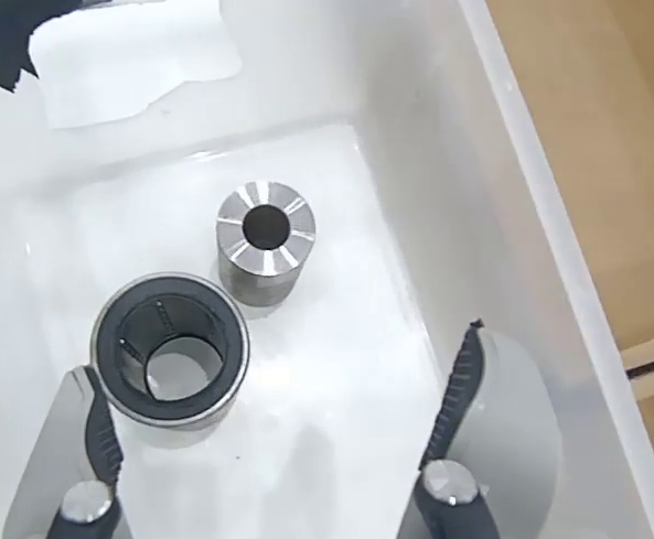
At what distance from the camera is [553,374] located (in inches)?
7.05

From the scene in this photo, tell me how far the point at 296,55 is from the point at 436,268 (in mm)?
106

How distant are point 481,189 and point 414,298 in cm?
7.4

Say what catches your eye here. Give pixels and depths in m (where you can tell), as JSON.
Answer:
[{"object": "silver slotted cylinder", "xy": [264, 239], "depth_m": 0.204}, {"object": "black ring bearing", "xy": [170, 347]}]

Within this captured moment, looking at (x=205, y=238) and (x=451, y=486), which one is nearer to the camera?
(x=451, y=486)

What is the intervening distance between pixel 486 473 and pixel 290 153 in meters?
0.207

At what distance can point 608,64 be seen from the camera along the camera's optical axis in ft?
1.041

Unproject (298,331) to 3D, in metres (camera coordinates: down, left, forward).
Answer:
(0.028, 0.015, 0.245)

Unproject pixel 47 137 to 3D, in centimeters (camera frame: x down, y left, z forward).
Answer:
(-5.5, 11.5, 21.8)

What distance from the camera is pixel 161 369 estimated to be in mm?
227

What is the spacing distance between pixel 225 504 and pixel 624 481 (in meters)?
0.154

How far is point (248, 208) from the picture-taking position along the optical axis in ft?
0.674

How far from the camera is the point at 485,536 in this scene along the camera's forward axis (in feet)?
0.253

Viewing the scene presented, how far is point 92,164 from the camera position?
245 mm

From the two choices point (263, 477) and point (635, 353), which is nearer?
point (635, 353)

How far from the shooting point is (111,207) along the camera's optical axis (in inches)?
9.73

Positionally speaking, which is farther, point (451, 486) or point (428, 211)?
point (428, 211)

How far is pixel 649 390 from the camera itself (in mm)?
192
